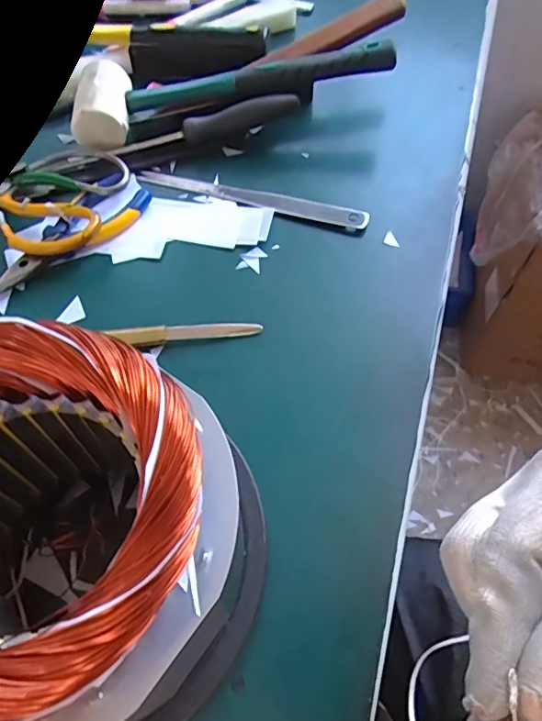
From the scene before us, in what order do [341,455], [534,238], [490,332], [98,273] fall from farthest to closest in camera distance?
1. [490,332]
2. [534,238]
3. [98,273]
4. [341,455]

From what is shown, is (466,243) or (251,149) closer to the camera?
(251,149)

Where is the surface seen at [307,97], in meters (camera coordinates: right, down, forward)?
(0.036, -0.259, 0.505)

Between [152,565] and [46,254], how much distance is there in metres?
0.310

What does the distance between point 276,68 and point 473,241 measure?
0.822 meters

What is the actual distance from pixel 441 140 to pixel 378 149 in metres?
0.061

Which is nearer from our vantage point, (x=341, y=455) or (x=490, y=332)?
(x=341, y=455)

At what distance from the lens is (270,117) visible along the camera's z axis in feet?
1.533

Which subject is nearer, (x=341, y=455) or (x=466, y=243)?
(x=341, y=455)

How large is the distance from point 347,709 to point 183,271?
300 mm

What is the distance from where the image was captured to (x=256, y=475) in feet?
1.040

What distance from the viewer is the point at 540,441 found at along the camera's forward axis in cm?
108.7

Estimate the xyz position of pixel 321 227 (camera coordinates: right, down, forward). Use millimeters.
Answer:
(41, -108, 418)

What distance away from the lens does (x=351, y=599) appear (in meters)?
0.282

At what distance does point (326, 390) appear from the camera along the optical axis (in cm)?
35.0

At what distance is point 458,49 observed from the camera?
0.577m

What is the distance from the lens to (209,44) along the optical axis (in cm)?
51.0

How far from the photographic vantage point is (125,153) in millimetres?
454

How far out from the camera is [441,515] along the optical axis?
104.5 centimetres

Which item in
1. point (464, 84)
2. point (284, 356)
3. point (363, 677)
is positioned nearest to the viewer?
point (363, 677)

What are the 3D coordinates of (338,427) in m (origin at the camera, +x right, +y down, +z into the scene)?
(0.044, 0.043, 0.334)

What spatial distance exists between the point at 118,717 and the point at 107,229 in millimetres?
340

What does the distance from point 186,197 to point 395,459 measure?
0.279 metres
